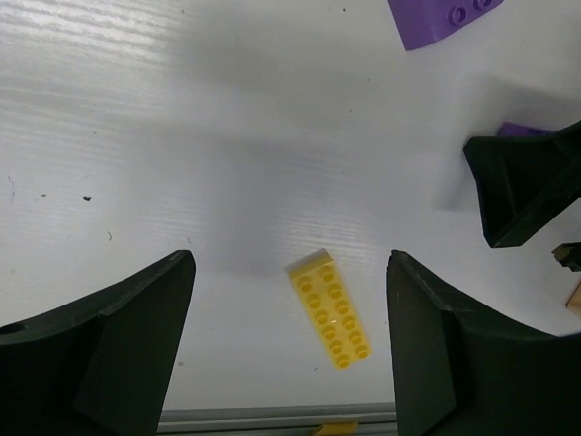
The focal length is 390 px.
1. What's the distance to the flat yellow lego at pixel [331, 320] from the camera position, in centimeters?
28.0 cm.
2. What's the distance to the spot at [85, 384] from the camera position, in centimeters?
8.0 cm.
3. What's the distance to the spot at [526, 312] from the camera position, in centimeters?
33.9 cm.
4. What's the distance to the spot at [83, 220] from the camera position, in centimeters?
22.2 cm.
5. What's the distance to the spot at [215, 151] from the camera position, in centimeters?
22.4 cm.
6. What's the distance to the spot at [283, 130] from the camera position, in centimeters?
22.8 cm.
